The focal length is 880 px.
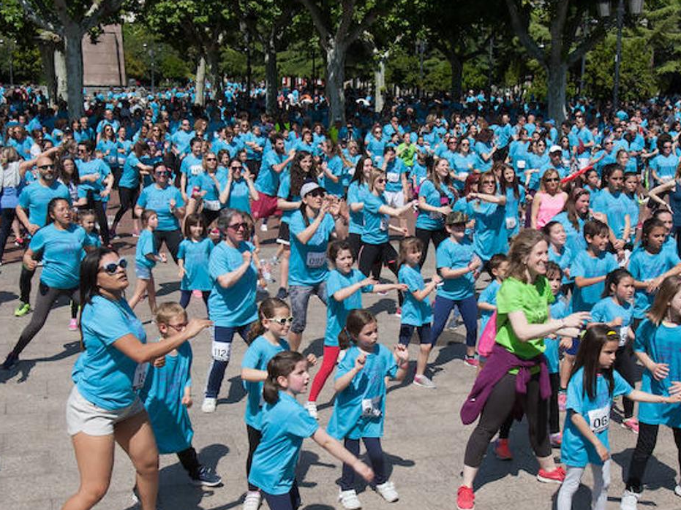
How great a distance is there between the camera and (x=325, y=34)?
28.3 metres

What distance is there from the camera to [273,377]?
490 centimetres

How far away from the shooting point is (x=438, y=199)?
10.9 meters

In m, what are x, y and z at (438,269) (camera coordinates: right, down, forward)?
(0.90, 0.14, 8.05)

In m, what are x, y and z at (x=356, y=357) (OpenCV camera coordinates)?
(0.10, 0.65, 5.53)

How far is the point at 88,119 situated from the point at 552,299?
22.0 meters

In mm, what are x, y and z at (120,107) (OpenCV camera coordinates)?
(-7682, -5168, 31109)

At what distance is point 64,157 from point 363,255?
4.70 meters

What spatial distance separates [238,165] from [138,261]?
2.60 m

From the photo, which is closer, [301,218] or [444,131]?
[301,218]

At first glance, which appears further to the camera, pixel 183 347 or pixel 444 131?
pixel 444 131

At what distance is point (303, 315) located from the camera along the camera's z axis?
337 inches

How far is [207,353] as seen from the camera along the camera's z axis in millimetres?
9273

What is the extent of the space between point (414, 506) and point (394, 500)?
0.47 ft

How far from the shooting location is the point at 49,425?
723 centimetres

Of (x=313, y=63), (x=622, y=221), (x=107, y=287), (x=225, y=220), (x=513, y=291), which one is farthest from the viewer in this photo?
(x=313, y=63)

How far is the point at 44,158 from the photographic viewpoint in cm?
1044

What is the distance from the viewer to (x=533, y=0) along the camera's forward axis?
34525 millimetres

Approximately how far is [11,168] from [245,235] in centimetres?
661

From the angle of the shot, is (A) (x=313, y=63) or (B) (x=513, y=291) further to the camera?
(A) (x=313, y=63)

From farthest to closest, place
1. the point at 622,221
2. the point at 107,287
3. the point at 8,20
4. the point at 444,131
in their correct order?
1. the point at 8,20
2. the point at 444,131
3. the point at 622,221
4. the point at 107,287

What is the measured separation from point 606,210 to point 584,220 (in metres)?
1.22

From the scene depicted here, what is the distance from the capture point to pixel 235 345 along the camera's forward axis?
9.56m
